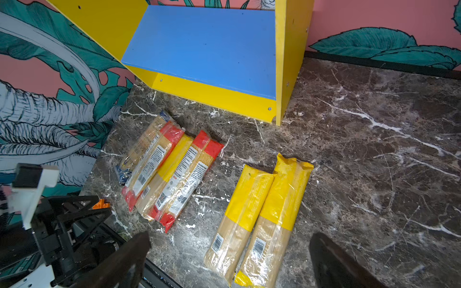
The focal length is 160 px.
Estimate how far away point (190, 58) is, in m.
0.424
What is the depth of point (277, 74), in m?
0.266
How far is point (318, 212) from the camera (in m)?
0.392
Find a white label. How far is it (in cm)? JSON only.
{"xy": [199, 171], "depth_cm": 46.4}
